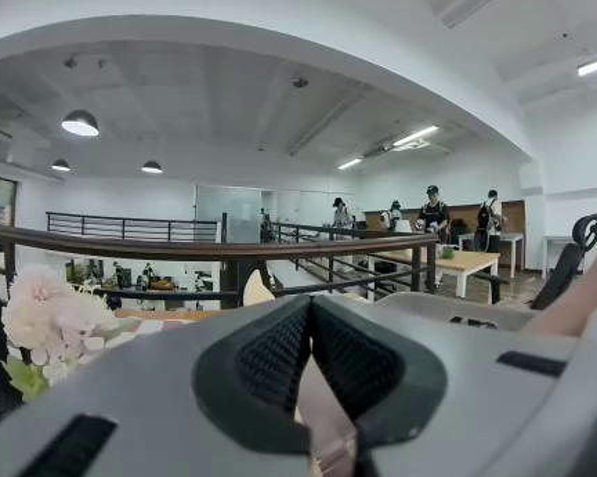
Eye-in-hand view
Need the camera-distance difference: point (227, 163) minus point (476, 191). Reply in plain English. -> The extra depth of point (227, 163) over point (476, 191) is 1.32 metres.
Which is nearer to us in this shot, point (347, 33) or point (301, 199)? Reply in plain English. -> Weighing point (347, 33) against point (301, 199) for camera distance, the nearer is point (347, 33).
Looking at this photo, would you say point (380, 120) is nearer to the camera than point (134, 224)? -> yes
